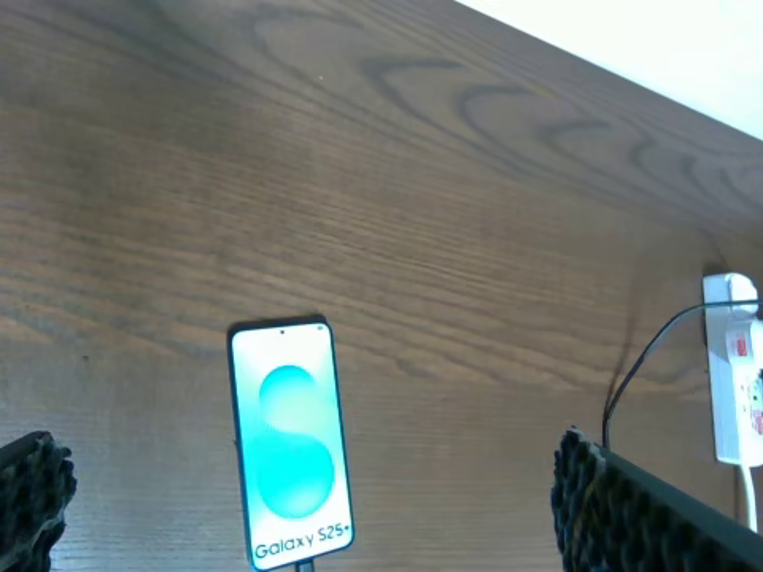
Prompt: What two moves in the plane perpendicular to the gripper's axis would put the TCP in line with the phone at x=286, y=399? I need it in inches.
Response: Left by 0.8 in, down by 5.9 in

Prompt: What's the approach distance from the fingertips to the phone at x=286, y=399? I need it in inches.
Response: 8.3 in

